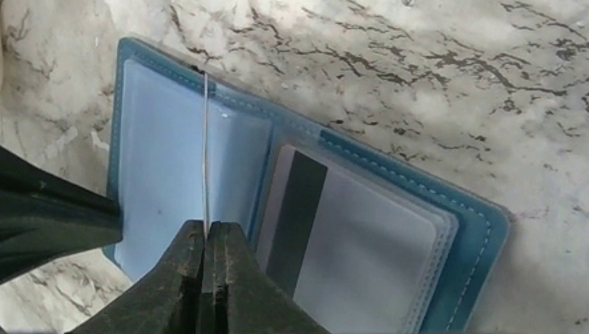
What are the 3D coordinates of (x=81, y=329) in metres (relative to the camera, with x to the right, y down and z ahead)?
(-0.030, 0.023, 0.077)

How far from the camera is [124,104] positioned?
22.6cm

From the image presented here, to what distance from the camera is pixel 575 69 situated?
132 millimetres

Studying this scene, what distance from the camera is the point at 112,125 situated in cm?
24.0

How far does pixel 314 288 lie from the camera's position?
181 mm

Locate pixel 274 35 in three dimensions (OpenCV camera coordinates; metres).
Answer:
(-0.007, -0.041, 0.180)

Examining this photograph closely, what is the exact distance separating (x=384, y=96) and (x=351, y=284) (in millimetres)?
55

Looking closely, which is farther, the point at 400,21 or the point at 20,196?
the point at 20,196

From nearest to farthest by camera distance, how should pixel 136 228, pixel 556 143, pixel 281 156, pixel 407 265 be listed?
pixel 556 143 < pixel 407 265 < pixel 281 156 < pixel 136 228

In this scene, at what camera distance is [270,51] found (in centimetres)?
18.3

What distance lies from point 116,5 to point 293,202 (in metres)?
0.11

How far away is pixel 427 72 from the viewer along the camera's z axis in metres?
0.15

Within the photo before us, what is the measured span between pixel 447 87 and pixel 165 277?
0.289 feet

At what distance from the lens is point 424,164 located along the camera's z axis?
15.8 centimetres

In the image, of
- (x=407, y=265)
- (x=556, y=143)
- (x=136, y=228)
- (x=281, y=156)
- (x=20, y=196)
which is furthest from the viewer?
(x=136, y=228)

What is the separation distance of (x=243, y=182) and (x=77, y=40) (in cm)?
11.5

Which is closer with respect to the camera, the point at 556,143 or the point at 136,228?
the point at 556,143

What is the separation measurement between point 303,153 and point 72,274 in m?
0.17

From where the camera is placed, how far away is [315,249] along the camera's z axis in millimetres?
179

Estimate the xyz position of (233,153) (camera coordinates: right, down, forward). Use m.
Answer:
(-0.020, -0.004, 0.189)

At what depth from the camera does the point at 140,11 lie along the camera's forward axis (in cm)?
21.8

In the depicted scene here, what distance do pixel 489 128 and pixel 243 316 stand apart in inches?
3.46
